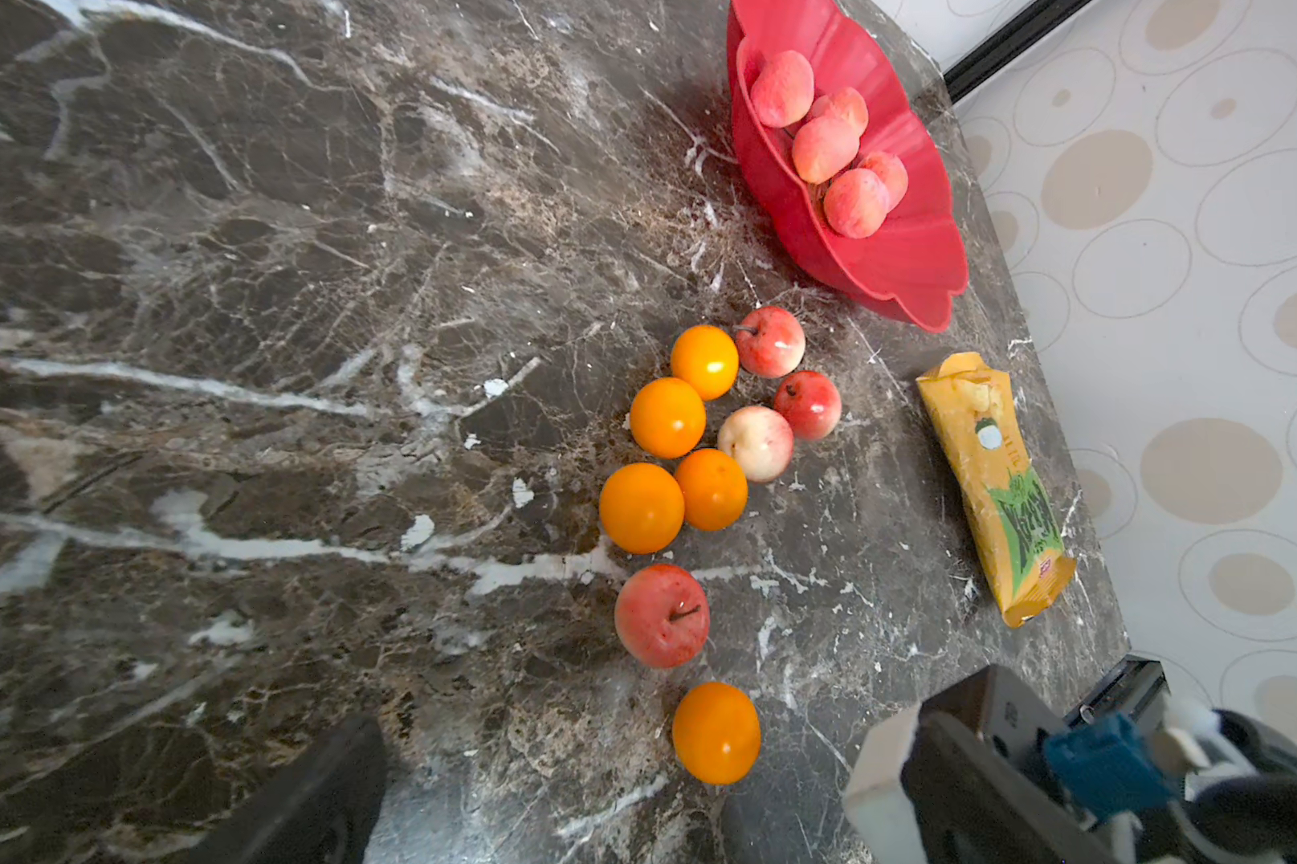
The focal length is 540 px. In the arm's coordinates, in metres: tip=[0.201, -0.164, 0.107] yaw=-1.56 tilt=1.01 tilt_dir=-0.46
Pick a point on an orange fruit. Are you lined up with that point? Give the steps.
Orange fruit: pixel (713, 716)
Where the gripper would land if lowered straight down: (457, 714)
Gap right in the picture ≈ 0.086 m
Gap up in the picture ≈ -0.003 m
Picture right, in the arm's axes = (cos(yaw), sin(yaw)) = (cos(-1.56), sin(-1.56)) = (0.011, -1.000)
Picture up, in the arm's axes = (-sin(yaw), cos(yaw)) = (1.000, 0.011)
Move = gap right * picture right + gap up * picture up = 0.086 * (0.011, -1.000) + (-0.003) * (1.000, 0.011) = (-0.002, -0.086) m
Target = tip + move = (0.201, -0.164) + (-0.002, -0.086) = (0.199, -0.250) m
Distance to move = sqrt((-0.002)^2 + (-0.086)^2) = 0.086 m
Lined up (within 0.02 m)? 0.086 >= 0.02, so no
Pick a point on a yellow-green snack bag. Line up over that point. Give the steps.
Yellow-green snack bag: pixel (965, 392)
Where the gripper would land if lowered straight down: (457, 714)
Gap right in the picture ≈ 0.368 m
Gap up in the picture ≈ 0.205 m
Picture right, in the arm's axes = (cos(yaw), sin(yaw)) = (cos(-1.56), sin(-1.56)) = (0.011, -1.000)
Picture up, in the arm's axes = (-sin(yaw), cos(yaw)) = (1.000, 0.011)
Move = gap right * picture right + gap up * picture up = 0.368 * (0.011, -1.000) + 0.205 * (1.000, 0.011) = (0.209, -0.366) m
Target = tip + move = (0.201, -0.164) + (0.209, -0.366) = (0.410, -0.530) m
Distance to move = sqrt(0.209^2 + (-0.366)^2) = 0.421 m
Lined up before moving (within 0.02 m)? 0.421 >= 0.02, so no
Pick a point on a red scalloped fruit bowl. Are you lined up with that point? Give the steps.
Red scalloped fruit bowl: pixel (901, 271)
Where the gripper would land if lowered straight down: (457, 714)
Gap right in the picture ≈ 0.294 m
Gap up in the picture ≈ 0.279 m
Picture right, in the arm's axes = (cos(yaw), sin(yaw)) = (cos(-1.56), sin(-1.56)) = (0.011, -1.000)
Picture up, in the arm's axes = (-sin(yaw), cos(yaw)) = (1.000, 0.011)
Move = gap right * picture right + gap up * picture up = 0.294 * (0.011, -1.000) + 0.279 * (1.000, 0.011) = (0.282, -0.291) m
Target = tip + move = (0.201, -0.164) + (0.282, -0.291) = (0.483, -0.455) m
Distance to move = sqrt(0.282^2 + (-0.291)^2) = 0.405 m
Lined up (within 0.02 m)? 0.405 >= 0.02, so no
